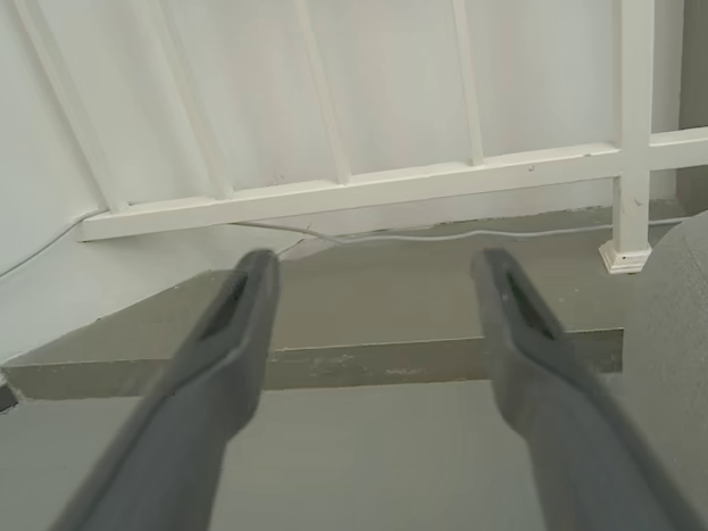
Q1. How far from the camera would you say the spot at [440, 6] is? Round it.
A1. 87 cm.

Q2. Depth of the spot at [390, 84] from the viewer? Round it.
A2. 95 cm.

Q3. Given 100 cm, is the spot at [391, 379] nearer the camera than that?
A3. Yes.

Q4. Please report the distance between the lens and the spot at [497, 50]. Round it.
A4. 90 cm.

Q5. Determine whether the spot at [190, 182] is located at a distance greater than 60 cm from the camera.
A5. Yes.

